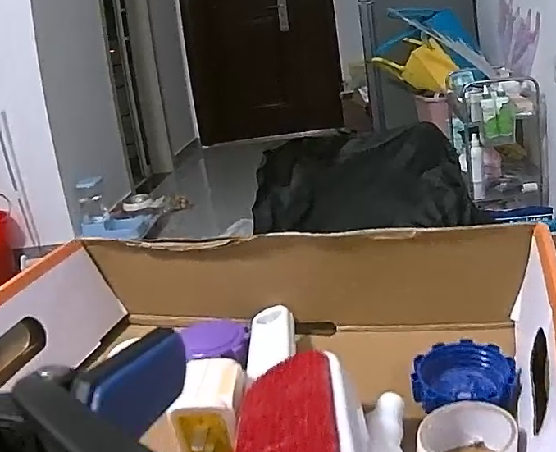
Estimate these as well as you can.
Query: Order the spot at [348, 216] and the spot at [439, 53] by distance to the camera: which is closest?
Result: Should be the spot at [348, 216].
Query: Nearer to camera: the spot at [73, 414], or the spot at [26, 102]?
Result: The spot at [73, 414] is nearer the lens.
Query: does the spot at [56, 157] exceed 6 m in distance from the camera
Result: No
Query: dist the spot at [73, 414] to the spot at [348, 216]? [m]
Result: Roughly 1.38 m.
